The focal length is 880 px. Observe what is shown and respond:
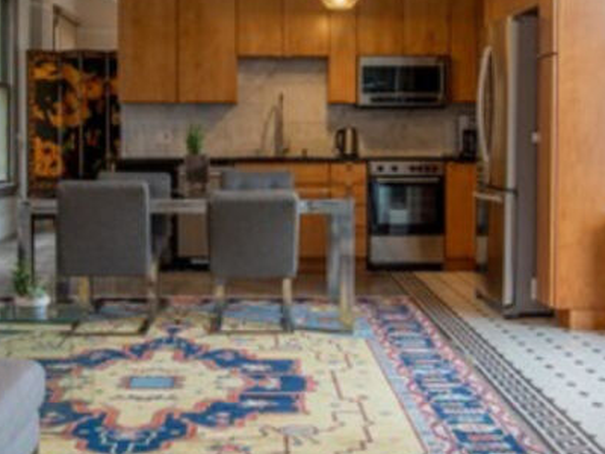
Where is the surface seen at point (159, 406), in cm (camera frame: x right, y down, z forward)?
(-57, 70, 353)

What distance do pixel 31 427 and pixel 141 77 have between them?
17.6 ft

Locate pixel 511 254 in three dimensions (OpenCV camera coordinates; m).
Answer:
(1.25, 0.16, 5.38)

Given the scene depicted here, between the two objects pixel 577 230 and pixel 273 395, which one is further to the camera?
pixel 577 230

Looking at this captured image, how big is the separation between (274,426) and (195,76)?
15.7 feet

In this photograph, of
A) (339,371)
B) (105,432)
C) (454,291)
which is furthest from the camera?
(454,291)

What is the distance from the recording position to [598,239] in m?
5.05

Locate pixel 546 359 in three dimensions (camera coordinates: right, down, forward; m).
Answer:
(1.18, 0.63, 4.42)

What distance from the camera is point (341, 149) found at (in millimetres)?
7739

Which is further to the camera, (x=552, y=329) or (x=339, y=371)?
(x=552, y=329)

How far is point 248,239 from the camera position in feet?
15.8

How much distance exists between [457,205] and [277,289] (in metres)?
1.96

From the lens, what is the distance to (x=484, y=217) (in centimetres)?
590

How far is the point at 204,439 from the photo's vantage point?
10.4 ft

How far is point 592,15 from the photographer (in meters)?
4.93

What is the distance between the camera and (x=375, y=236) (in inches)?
289

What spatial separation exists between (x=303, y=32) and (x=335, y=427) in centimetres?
489

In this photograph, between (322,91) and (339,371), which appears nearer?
(339,371)

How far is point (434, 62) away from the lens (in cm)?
756

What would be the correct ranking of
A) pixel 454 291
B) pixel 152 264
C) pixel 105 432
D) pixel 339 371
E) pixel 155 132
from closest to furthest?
pixel 105 432, pixel 339 371, pixel 152 264, pixel 454 291, pixel 155 132

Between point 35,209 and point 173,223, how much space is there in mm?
2387

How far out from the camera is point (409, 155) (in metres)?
7.86

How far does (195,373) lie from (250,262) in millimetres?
977
